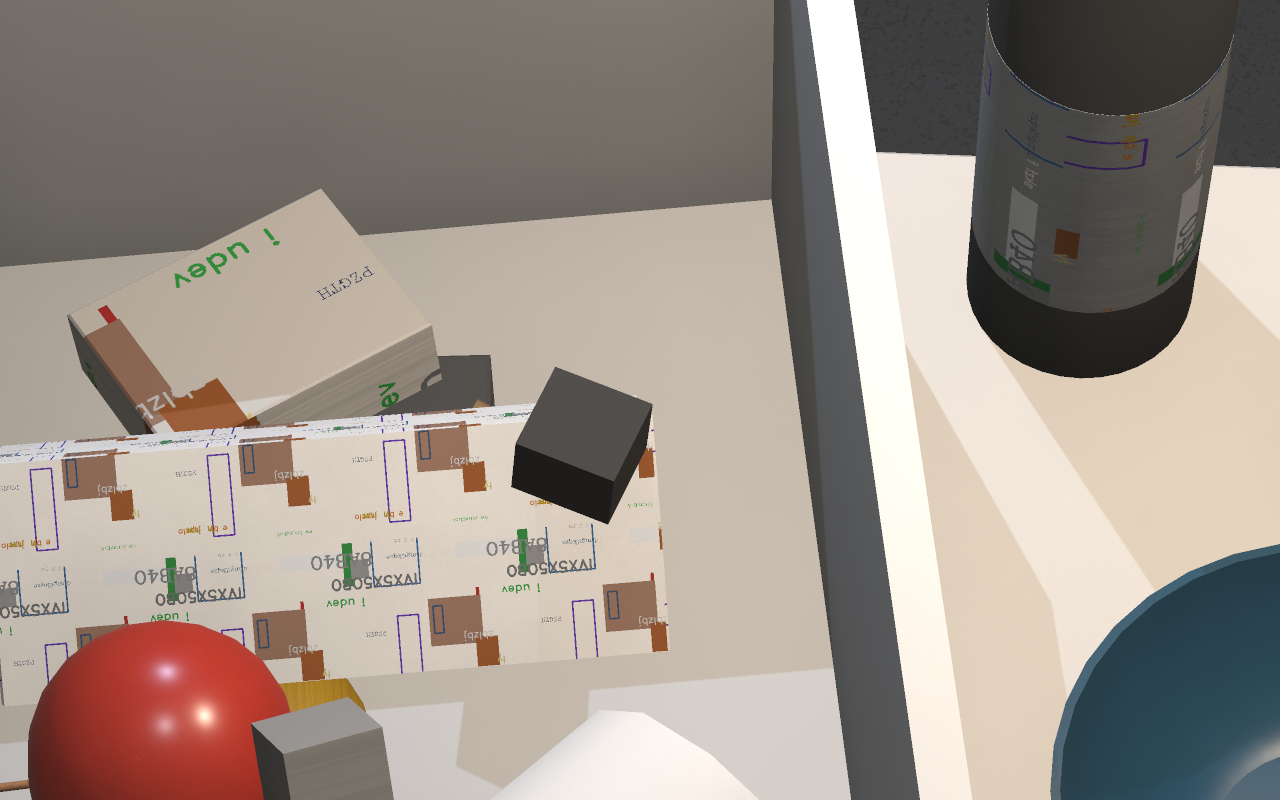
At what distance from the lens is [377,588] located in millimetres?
1306

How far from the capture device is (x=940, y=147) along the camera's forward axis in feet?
7.98

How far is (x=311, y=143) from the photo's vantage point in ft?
4.85

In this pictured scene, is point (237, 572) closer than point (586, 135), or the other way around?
point (237, 572)

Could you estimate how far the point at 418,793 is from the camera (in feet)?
4.64

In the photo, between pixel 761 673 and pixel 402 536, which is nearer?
pixel 402 536

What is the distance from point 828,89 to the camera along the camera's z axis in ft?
4.23

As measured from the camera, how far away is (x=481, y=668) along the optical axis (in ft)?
4.72

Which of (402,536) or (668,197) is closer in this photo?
(402,536)

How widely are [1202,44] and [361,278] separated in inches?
10.87

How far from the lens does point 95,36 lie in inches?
55.86

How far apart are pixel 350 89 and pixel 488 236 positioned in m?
0.09

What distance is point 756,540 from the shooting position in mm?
1461

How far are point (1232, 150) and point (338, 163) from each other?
102.9cm

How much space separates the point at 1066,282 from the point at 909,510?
0.826 feet

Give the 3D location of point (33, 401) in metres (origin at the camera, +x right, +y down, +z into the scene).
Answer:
(-0.201, 0.001, 1.494)

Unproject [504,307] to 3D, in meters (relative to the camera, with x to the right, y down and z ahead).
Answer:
(-0.045, -0.031, 1.510)
